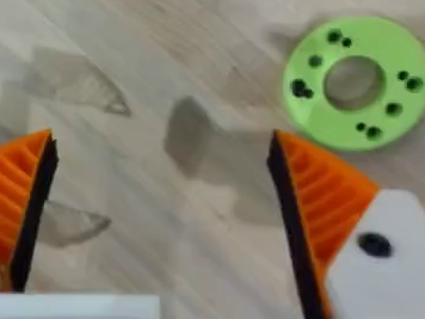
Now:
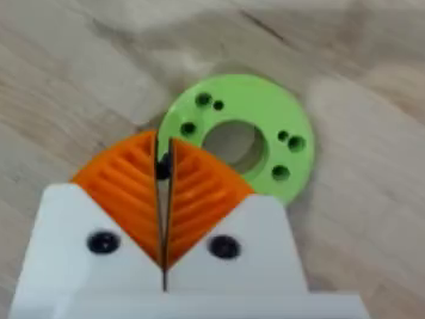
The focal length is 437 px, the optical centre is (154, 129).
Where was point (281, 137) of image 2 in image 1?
[400, 77]
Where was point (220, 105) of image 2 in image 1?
[348, 42]
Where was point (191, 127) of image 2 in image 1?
[318, 60]
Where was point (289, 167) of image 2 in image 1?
[403, 105]
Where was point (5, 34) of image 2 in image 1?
out of view
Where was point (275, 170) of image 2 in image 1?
[389, 106]
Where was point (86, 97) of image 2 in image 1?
[229, 28]
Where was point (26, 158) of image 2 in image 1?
[172, 74]
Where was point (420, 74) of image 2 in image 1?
out of view
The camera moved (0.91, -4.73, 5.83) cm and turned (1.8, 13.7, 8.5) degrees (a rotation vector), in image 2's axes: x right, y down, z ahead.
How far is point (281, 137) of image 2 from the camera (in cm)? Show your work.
Same point in image 1: (400, 77)
Lens distortion: small
Corrected for the turn = (400, 77) rotated by (-1.8, -13.7, -8.5) degrees = (268, 70)
Disparity in y = 70 - 137 = -67 px
Pixels from centre = 70 - 129 = -59 px
Depth = (focal length · move down - pixels from centre · move ahead) / disparity = (437 · (-4.73) - (-59) · 5.83) / (-67) = (-2067.01 - (-343.97)) / (-67) = -1723.04 / (-67) = 25.7 cm
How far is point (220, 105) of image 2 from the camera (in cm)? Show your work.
Same point in image 1: (348, 42)
Lens distortion: small
Corrected for the turn = (348, 42) rotated by (-1.8, -13.7, -8.5) degrees = (220, 43)
Disparity in y = 43 - 105 = -62 px
Pixels from centre = 43 - 129 = -86 px
Depth = (focal length · move down - pixels from centre · move ahead) / disparity = (437 · (-4.73) - (-86) · 5.83) / (-62) = (-2067.01 - (-501.38)) / (-62) = -1565.63 / (-62) = 25.3 cm
